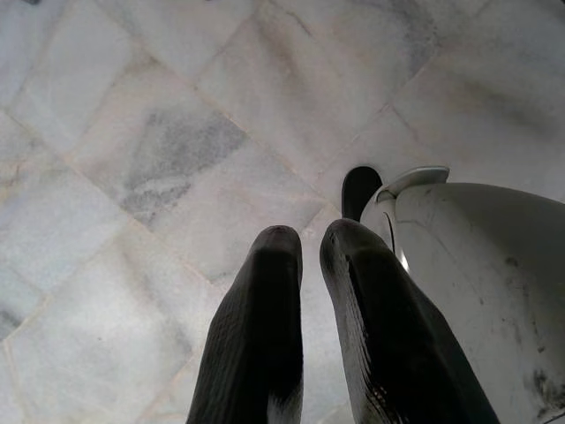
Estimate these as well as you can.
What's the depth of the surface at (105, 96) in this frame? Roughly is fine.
65 cm.
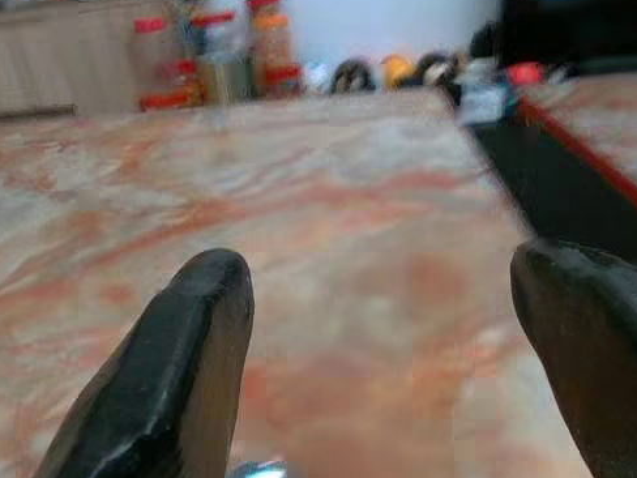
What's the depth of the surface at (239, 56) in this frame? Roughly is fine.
113 cm.
